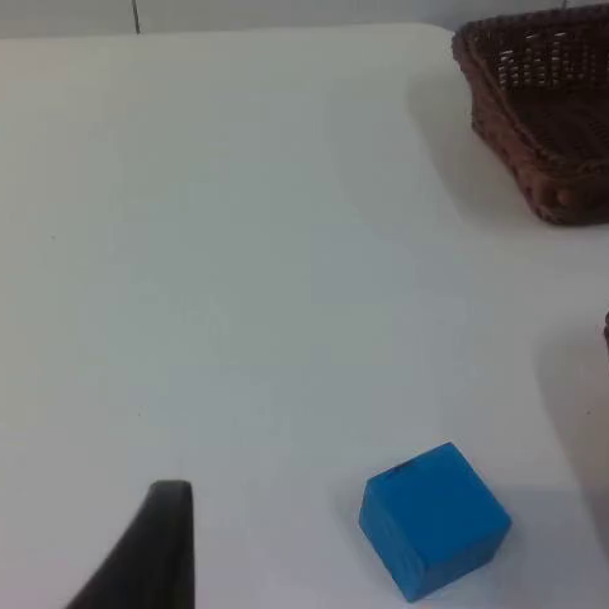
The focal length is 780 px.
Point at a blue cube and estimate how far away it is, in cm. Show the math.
Location: (434, 519)
Opposite edges: (375, 552), (486, 486)
Size in pixels = √((486 - 375)² + (552 - 486)²) = 129 px
Actual size ≈ 6.7 cm
Depth = focal length · actual size / size in pixels = 780 · 6.7 / 129 = 40.5 cm
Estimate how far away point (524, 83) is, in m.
0.625
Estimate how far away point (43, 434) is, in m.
0.466
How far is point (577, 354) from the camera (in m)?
0.485
